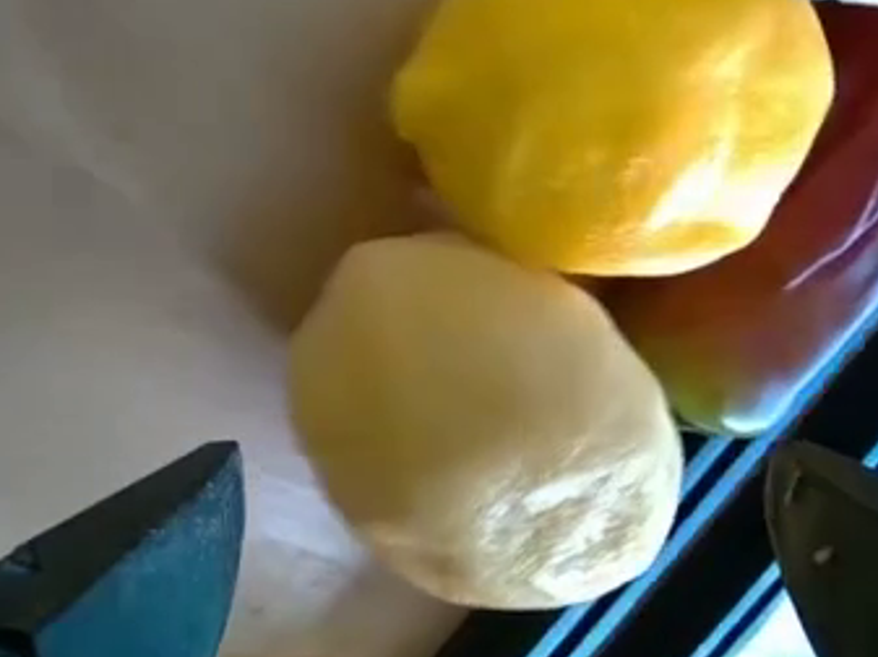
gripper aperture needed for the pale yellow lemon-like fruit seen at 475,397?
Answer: Maybe 2.6 inches.
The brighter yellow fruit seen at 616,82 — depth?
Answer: 4.4 inches from the camera.
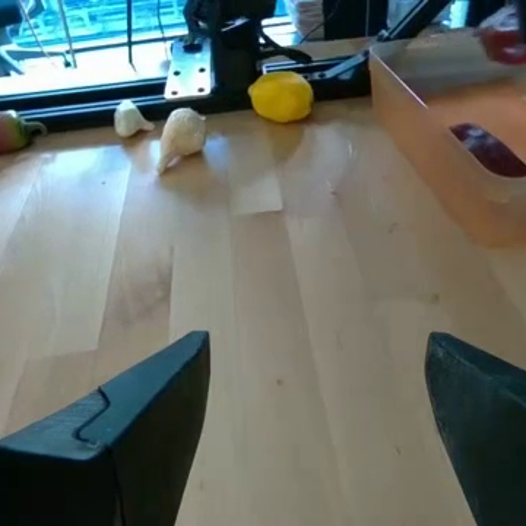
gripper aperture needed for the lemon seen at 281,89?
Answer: Maybe 2.6 inches.
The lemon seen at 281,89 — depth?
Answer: 19.3 inches from the camera.
